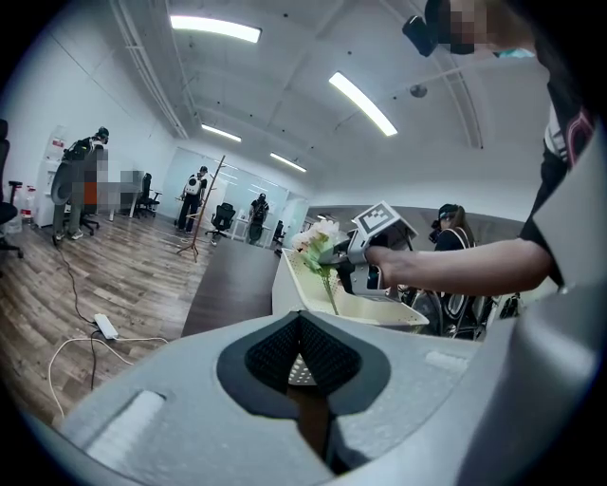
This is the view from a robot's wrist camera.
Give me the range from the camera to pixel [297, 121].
321.1 centimetres
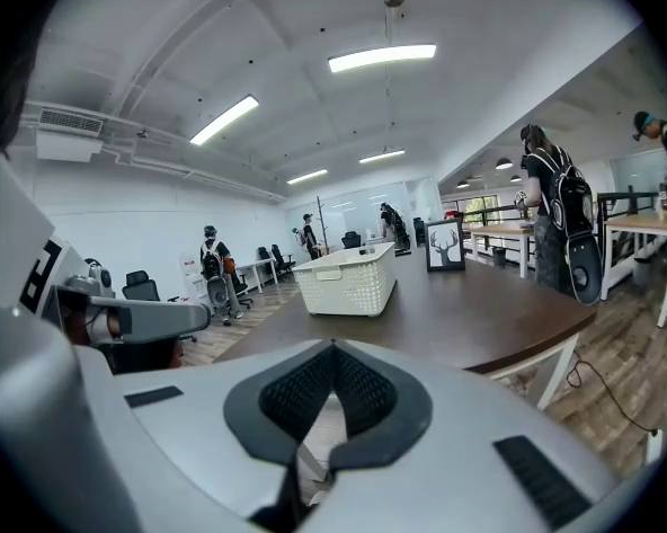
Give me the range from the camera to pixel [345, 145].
430.1 centimetres
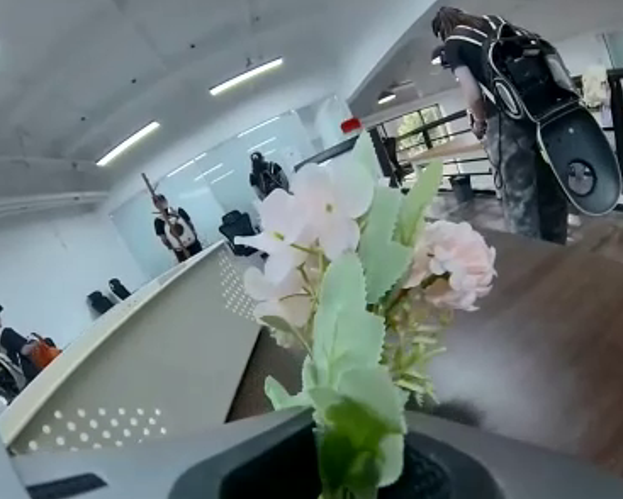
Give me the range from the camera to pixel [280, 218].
11.9 centimetres
